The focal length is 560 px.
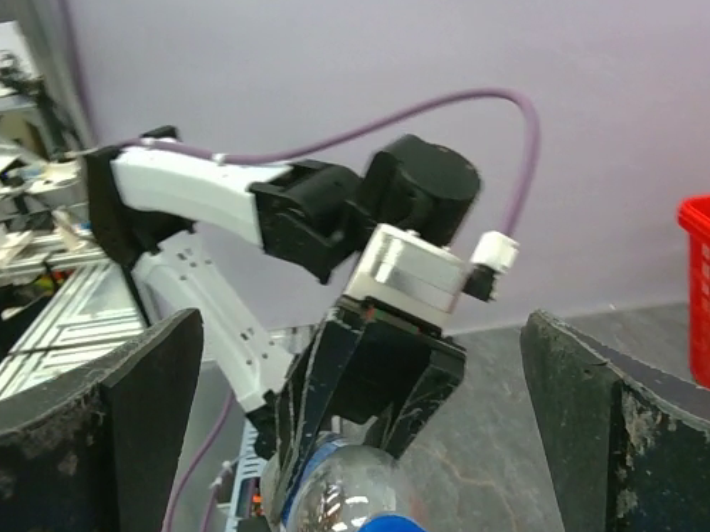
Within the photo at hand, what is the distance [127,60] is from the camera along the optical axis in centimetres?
72.6

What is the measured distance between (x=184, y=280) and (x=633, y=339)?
0.621 m

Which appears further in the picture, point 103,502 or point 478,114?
point 478,114

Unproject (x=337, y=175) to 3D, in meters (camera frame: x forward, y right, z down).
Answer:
(0.422, -0.013, -0.068)

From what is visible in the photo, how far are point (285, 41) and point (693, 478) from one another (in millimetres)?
734

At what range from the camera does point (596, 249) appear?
0.877 metres

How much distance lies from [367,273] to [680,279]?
2.663 ft

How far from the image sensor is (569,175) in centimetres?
81.6

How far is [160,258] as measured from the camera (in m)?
0.555

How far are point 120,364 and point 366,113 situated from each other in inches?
27.62

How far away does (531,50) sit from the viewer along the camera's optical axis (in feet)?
2.394

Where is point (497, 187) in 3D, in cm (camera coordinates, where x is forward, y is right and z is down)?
(82.4, 21.3, -11.8)

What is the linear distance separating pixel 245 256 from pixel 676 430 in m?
0.827

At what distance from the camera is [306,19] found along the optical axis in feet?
2.317

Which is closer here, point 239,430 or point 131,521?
point 131,521

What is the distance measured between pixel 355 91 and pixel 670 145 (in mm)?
469

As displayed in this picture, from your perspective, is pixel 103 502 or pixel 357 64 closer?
pixel 103 502

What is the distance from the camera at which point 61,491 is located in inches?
3.23

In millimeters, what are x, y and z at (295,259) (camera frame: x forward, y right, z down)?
(410, -43, -5)

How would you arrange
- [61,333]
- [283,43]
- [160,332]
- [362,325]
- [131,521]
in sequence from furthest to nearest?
[61,333], [283,43], [362,325], [160,332], [131,521]

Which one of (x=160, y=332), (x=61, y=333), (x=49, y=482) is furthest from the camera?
(x=61, y=333)

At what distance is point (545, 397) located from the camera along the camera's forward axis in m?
0.130

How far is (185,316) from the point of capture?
0.465 ft
